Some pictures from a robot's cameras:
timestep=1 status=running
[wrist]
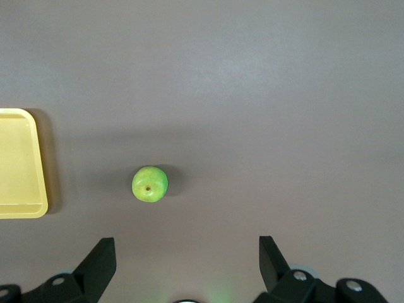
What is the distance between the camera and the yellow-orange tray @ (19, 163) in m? 0.586
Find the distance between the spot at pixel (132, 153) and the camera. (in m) 0.587
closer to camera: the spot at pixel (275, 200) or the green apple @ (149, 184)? green apple @ (149, 184)
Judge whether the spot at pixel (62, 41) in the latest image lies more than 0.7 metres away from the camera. no
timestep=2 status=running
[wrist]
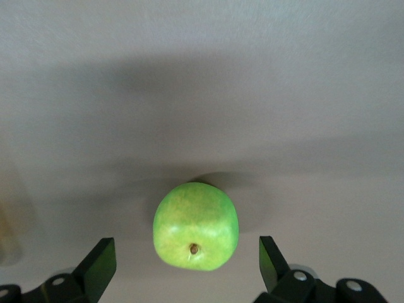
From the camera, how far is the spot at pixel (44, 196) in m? 0.273
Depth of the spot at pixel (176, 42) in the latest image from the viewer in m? 0.200
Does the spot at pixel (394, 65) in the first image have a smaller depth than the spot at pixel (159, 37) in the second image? no
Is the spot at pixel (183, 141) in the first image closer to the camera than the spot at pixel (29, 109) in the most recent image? no
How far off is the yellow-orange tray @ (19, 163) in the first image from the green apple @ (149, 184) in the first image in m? 0.334
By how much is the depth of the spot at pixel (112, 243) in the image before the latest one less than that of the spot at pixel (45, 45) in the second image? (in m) 0.058
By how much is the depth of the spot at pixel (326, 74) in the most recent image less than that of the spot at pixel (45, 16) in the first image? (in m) 0.311
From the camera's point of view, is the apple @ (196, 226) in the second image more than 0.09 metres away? yes
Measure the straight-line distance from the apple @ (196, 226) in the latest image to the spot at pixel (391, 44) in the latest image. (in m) 0.215
